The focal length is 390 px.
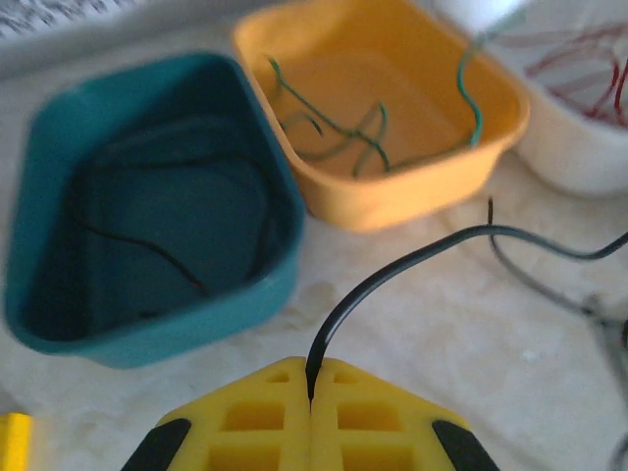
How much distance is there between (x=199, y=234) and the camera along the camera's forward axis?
286 millimetres

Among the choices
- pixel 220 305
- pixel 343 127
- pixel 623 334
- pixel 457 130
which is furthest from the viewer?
pixel 343 127

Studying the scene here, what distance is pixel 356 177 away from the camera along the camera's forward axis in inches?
11.99

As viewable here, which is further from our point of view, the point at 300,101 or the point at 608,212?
the point at 300,101

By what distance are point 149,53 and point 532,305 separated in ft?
1.567

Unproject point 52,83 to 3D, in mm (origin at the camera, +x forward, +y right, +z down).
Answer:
(441, -295, -179)

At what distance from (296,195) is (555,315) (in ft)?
0.559

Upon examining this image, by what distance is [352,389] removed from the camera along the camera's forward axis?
75mm

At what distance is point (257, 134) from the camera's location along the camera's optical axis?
0.278m

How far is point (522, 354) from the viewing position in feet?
0.714

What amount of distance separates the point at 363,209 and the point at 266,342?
0.102 metres

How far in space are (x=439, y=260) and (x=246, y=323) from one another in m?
0.133

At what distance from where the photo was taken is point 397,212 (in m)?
0.254

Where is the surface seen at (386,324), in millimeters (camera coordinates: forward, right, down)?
(236, 48, 52)

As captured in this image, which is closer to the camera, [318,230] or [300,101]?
[318,230]

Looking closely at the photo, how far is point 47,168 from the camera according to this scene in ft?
0.895

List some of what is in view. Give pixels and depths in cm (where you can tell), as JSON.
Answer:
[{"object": "teal tray", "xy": [147, 329], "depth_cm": 17.6}, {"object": "thin black wire", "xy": [154, 245]}, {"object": "black cable", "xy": [392, 270]}]

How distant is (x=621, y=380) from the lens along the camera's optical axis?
0.673ft
